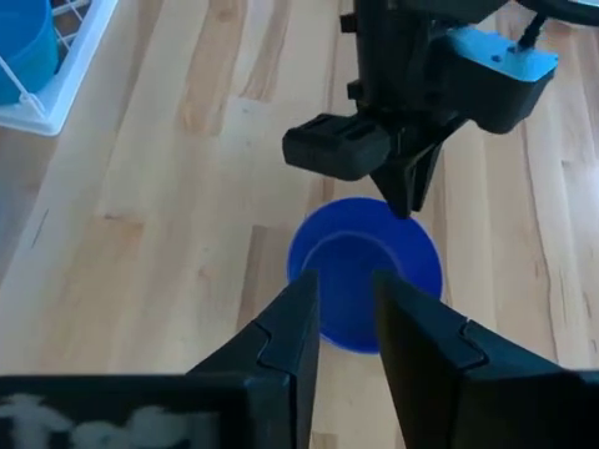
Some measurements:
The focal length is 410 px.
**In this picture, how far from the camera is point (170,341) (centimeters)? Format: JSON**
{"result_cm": 31.0}

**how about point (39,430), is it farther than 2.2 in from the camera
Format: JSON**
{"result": false}

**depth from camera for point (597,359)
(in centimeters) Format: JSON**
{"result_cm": 34.2}

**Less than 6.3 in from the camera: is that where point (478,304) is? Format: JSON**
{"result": false}

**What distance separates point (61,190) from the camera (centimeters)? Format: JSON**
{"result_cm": 34.1}

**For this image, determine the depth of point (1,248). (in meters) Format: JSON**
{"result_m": 0.319}

